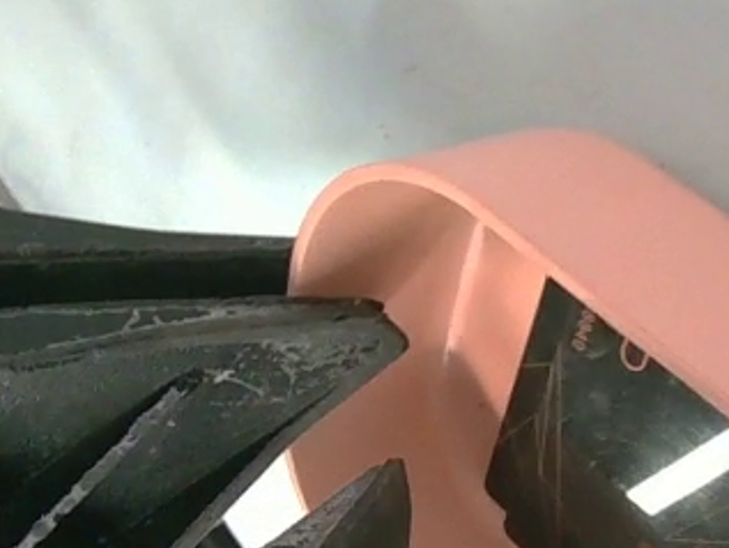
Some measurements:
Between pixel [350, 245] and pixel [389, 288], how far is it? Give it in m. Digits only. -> 0.018
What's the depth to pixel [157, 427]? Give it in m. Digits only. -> 0.181
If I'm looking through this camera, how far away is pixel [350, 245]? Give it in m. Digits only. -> 0.176
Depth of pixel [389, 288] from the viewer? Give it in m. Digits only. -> 0.191
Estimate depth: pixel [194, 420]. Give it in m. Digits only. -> 0.183
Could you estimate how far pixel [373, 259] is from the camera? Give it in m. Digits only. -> 0.182
